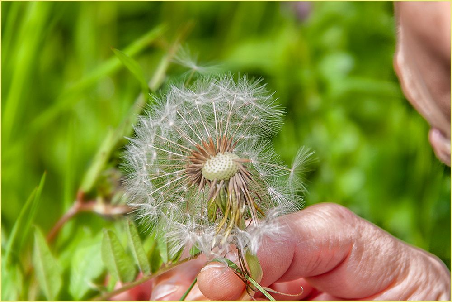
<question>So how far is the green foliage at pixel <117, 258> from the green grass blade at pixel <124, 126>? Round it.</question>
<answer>4 cm.</answer>
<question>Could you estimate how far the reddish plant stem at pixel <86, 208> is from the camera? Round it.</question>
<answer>21 cm.</answer>
